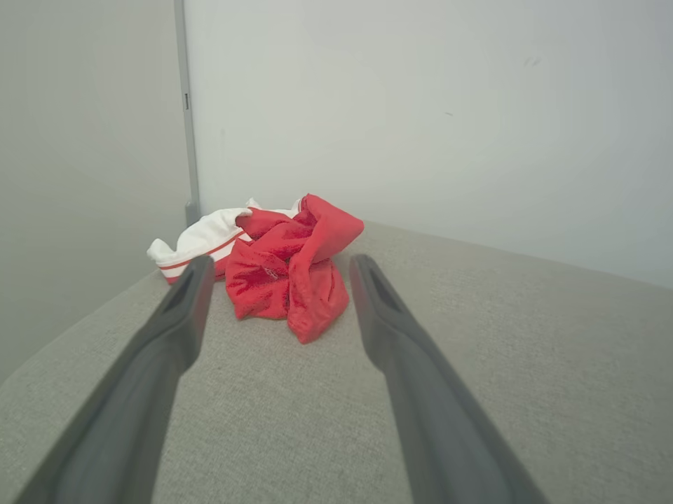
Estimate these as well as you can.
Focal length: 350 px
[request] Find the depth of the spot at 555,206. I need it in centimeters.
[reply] 64.8 centimeters
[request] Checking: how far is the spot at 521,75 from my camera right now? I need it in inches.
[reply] 23.0 inches
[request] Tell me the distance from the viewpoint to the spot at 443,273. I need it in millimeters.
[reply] 423 millimeters
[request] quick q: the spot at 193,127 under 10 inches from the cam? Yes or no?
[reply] No
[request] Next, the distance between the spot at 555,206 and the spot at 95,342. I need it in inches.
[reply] 28.6 inches
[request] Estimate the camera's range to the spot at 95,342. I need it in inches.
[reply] 11.5 inches
